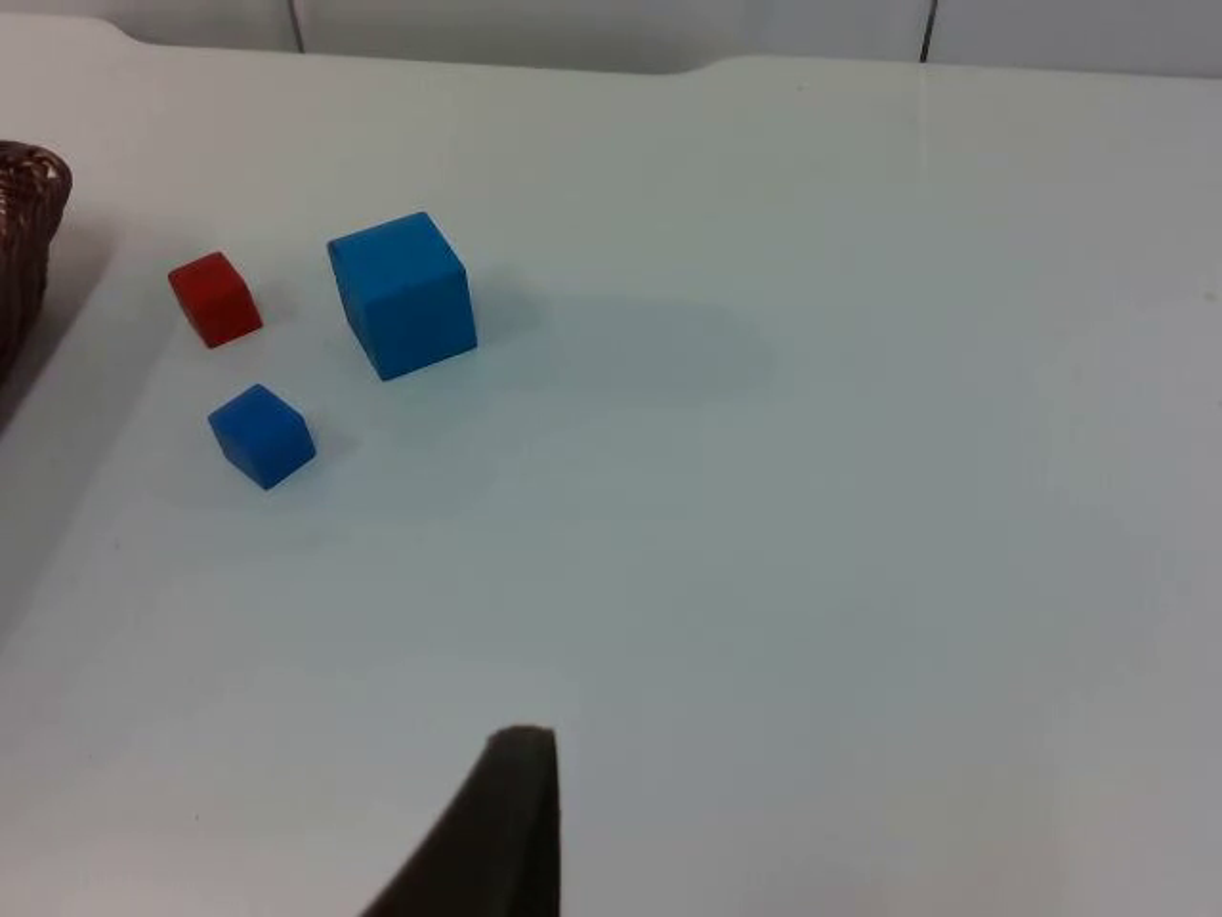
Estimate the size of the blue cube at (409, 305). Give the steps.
True size ≈ 6.7 cm
Edges: (383, 224), (428, 364)
Size in the image = √((428 - 383)² + (364 - 224)²) = 147 px
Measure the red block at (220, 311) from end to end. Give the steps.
True size ≈ 4.0 cm
Edges: (197, 261), (233, 339)
Size in the image = √((233 - 197)² + (339 - 261)²) = 86 px
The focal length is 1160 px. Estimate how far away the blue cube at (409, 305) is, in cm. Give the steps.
Depth = focal length × true size / size in the image = 1160 × 6.7 / 147 = 52.9 cm
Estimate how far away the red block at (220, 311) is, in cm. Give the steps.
Depth = focal length × true size / size in the image = 1160 × 4.0 / 86 = 54.0 cm
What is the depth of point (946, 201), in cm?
63.5
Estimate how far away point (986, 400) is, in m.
0.535
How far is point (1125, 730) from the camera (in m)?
0.424
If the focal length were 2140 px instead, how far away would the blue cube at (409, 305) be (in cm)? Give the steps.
Depth = focal length × true size / size in the image = 2140 × 6.7 / 147 = 97.5 cm
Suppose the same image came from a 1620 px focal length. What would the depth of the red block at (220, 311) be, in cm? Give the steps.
Depth = focal length × true size / size in the image = 1620 × 4.0 / 86 = 75.3 cm
